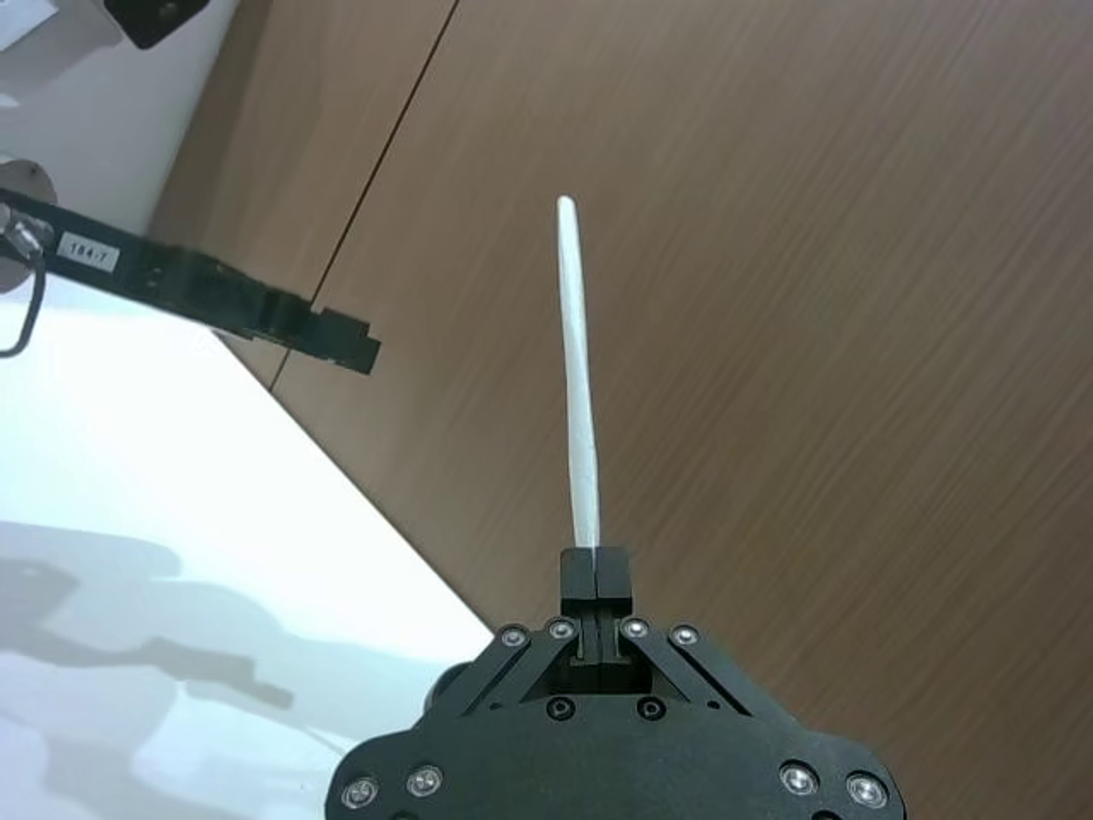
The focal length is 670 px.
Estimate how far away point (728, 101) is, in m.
0.48
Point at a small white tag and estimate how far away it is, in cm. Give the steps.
Location: (96, 251)
Edge pixels: (59, 242), (117, 262)
Apparent size = √((117 - 59)² + (262 - 242)²) = 61 px
True size ≈ 2.2 cm
Distance from the camera = focal length × true size / apparent size = 670 × 2.2 / 61 = 24.2 cm
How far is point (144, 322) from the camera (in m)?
0.73
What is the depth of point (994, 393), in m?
0.39
